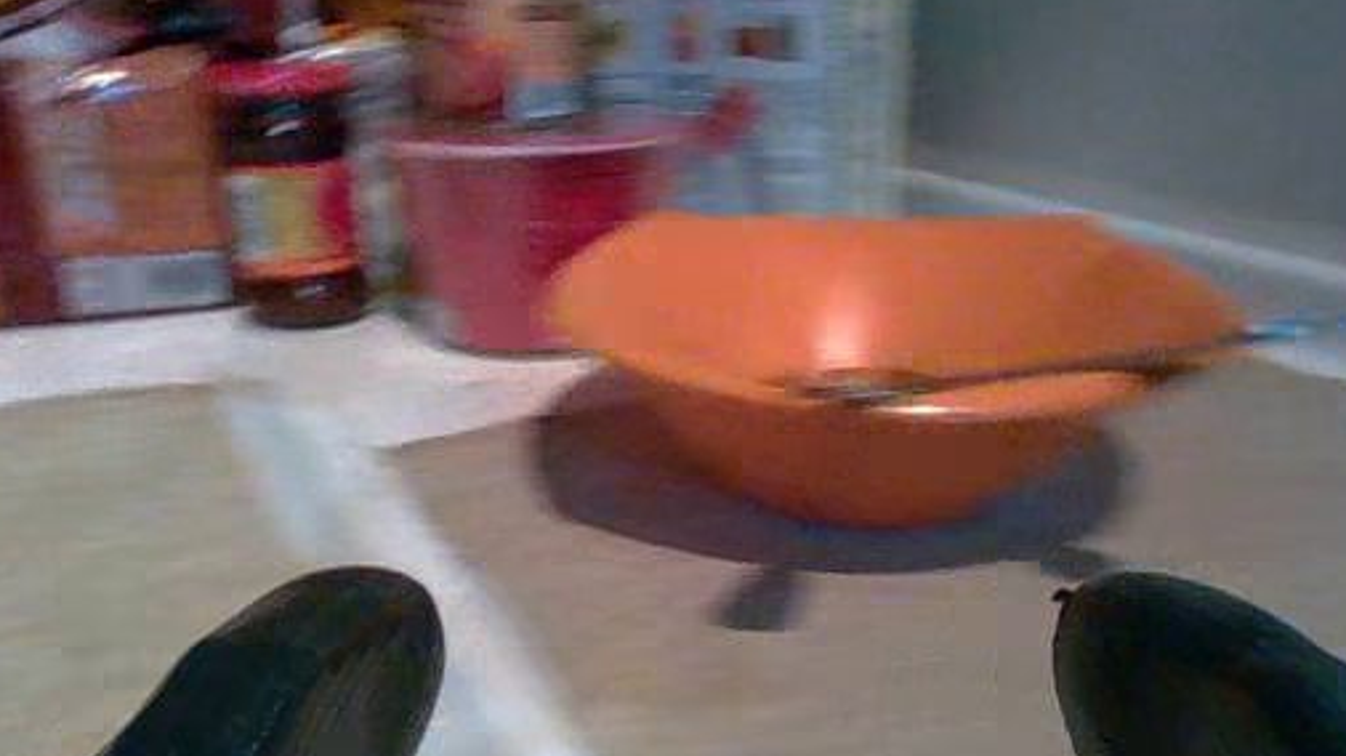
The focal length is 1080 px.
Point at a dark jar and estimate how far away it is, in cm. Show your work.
Pixel: (280, 107)
Edge pixels: (282, 61), (298, 327)
Apparent span = √((298 - 282)² + (327 - 61)²) = 266 px
Real span ≈ 11.2 cm
Depth = focal length · real span / apparent span = 1080 · 11.2 / 266 = 45.5 cm
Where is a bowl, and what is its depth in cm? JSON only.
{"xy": [825, 299], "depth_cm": 38.7}
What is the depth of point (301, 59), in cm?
48.7
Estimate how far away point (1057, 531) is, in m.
0.300
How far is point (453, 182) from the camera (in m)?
0.412
